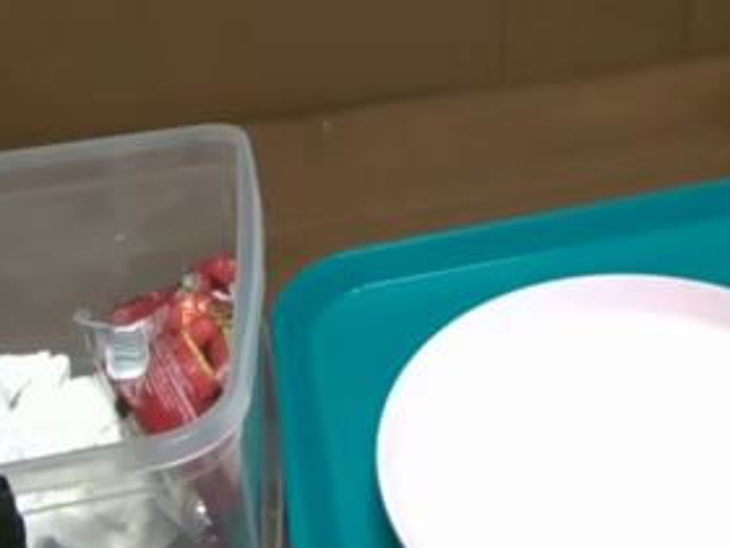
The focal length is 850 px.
**Question:** Pick the nearer of the spot at pixel (x=277, y=155) and the spot at pixel (x=415, y=413).
**Answer:** the spot at pixel (x=415, y=413)

**Question:** i need the depth for the spot at pixel (x=361, y=123)
**Answer:** 58.6 centimetres

**Question:** For this image, is the spot at pixel (x=254, y=408) less than 11 centimetres away from the camera? Write 1 for yes and 0 for no.
**Answer:** 0

**Question:** How distant is the spot at pixel (x=415, y=413) from the spot at pixel (x=254, y=408)?
**Answer:** 10.2 centimetres

**Question:** Give me the depth of the spot at pixel (x=624, y=194).
**Answer:** 47.0 centimetres

**Question:** So how far away from us is the spot at pixel (x=288, y=413) in this picture?
**Answer:** 33.6 centimetres

